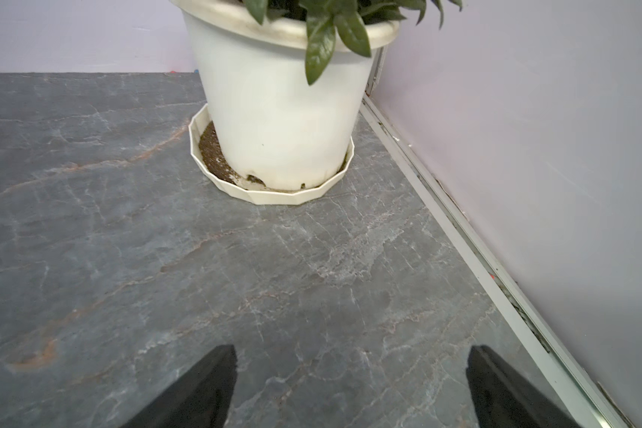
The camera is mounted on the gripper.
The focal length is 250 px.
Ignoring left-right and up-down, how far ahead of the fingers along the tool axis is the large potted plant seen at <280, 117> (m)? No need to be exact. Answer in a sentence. That'd be 0.12 m.
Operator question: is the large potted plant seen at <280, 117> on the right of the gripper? No.
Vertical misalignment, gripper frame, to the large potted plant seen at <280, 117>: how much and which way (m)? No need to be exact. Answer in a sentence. That's 0.07 m up, gripper frame.
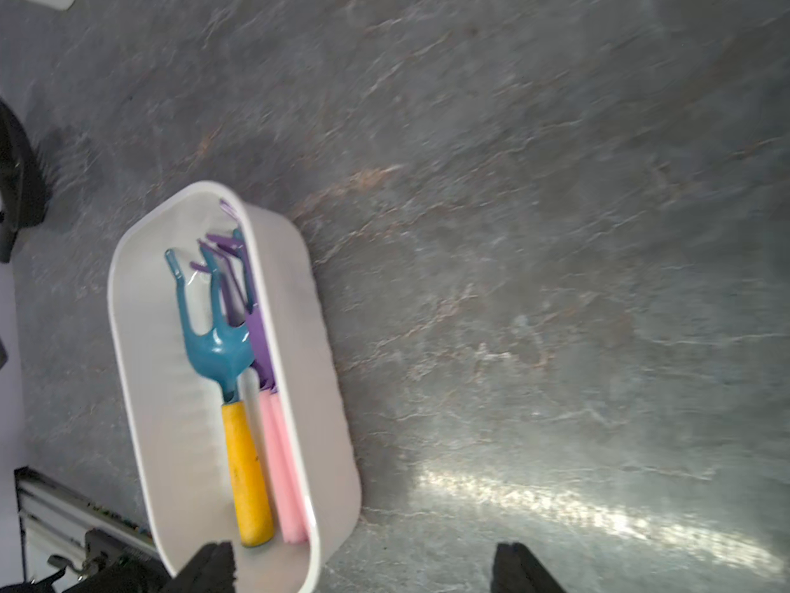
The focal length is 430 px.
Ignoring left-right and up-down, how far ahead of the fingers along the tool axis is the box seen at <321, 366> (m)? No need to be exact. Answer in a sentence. That'd be 0.17 m.
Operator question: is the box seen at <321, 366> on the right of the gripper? No.
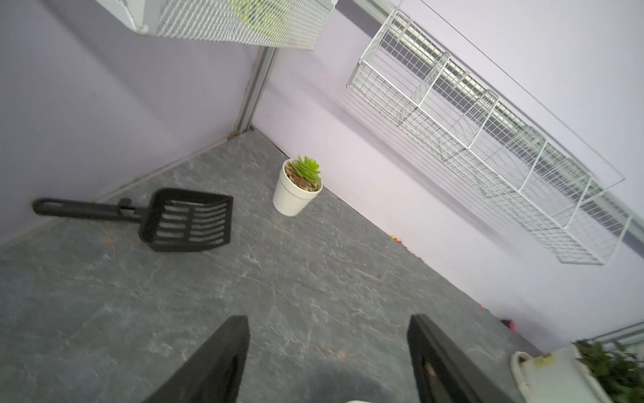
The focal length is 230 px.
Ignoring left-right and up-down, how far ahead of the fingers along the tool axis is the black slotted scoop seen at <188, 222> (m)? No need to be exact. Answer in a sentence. That'd be 0.25 m.
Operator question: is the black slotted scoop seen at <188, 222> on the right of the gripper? No.
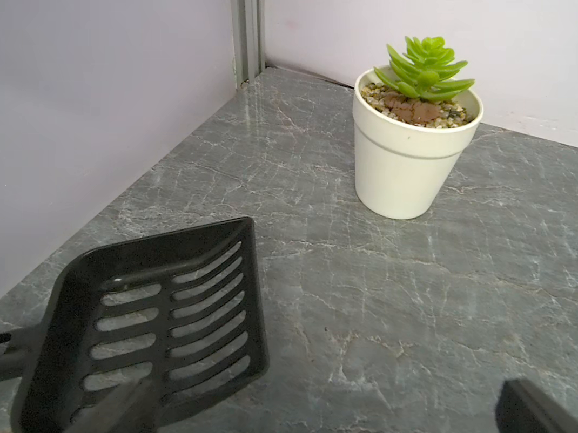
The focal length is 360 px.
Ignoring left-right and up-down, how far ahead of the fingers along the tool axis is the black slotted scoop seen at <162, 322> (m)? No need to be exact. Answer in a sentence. That'd be 0.10 m.
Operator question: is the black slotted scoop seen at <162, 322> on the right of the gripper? No.
